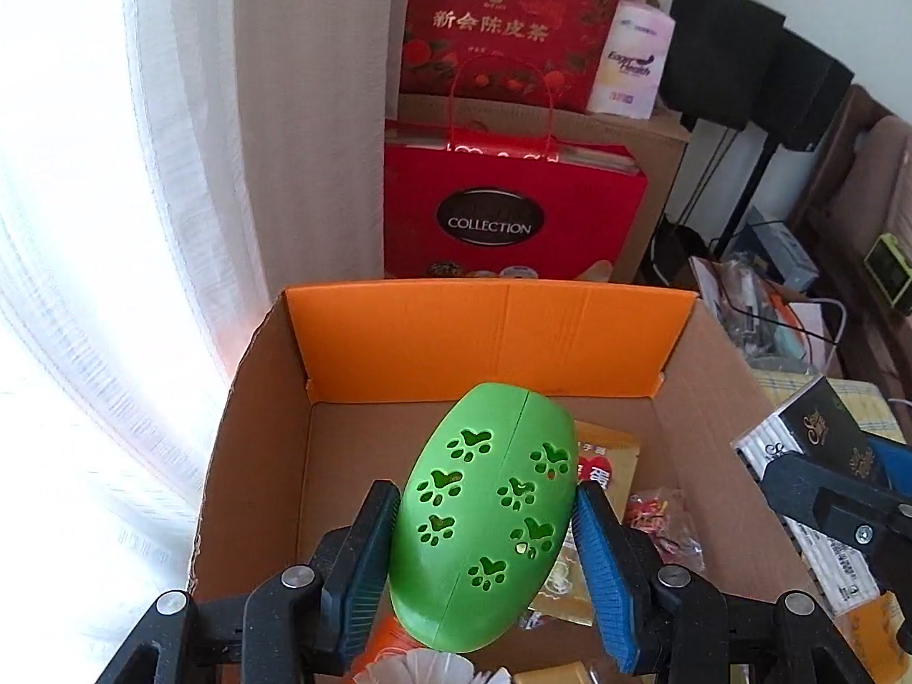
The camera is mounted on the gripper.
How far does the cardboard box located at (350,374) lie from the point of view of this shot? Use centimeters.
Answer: Approx. 25.3 cm
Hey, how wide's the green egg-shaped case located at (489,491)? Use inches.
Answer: Approx. 1.6 in
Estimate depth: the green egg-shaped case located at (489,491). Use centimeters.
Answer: Approx. 10.2 cm
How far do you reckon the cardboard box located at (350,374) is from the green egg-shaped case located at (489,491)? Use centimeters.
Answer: Approx. 17.3 cm
